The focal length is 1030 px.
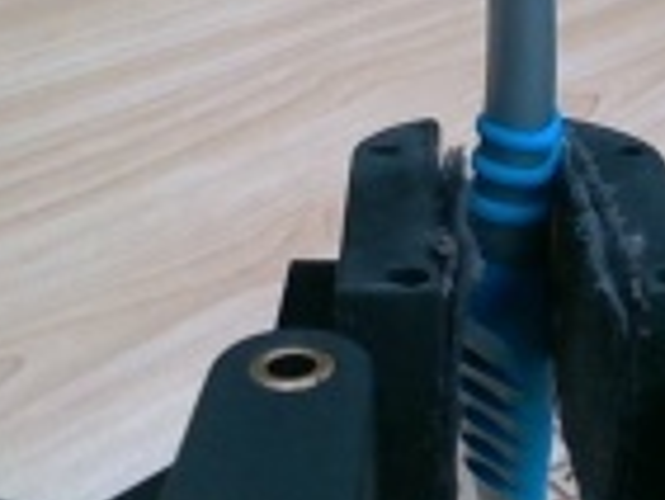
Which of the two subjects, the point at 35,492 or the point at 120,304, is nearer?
the point at 35,492

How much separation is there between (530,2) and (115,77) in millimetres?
302

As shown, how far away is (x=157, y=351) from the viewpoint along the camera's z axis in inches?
11.77

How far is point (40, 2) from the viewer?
1.289ft

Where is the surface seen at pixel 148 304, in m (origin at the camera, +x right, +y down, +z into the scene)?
(-0.054, 0.015, 0.309)

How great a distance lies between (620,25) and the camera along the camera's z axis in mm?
424

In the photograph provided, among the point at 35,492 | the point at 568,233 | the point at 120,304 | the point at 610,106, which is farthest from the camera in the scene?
the point at 610,106

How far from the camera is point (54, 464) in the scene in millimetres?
274

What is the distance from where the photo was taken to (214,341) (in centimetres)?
30.3

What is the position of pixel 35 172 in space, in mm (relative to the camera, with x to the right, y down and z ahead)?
(-96, -26, 338)

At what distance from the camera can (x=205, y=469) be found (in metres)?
0.065

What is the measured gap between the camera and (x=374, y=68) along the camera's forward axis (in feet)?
1.276

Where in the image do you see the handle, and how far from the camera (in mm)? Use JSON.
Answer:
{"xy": [516, 365], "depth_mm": 98}

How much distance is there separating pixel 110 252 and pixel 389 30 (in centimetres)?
15.2

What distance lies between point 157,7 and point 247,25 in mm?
36

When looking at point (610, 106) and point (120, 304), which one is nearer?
point (120, 304)

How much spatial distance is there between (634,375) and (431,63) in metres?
0.329

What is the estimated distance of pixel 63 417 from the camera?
283mm
